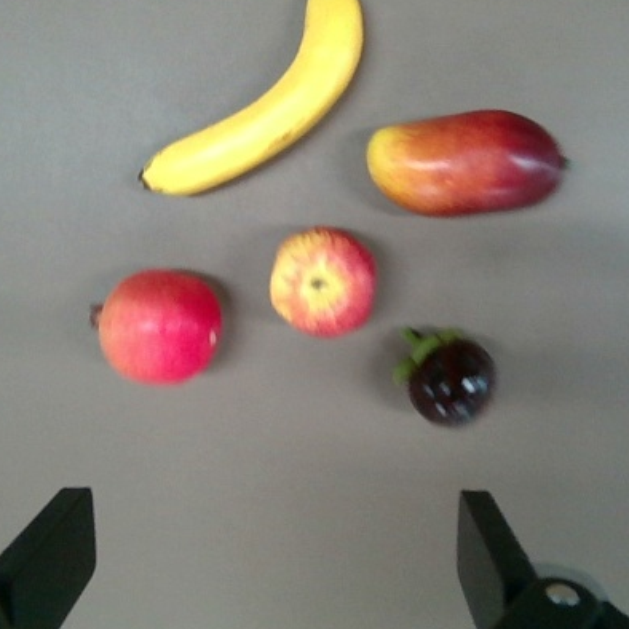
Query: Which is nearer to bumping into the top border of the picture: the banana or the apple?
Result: The banana
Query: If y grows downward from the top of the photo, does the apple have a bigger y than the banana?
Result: Yes
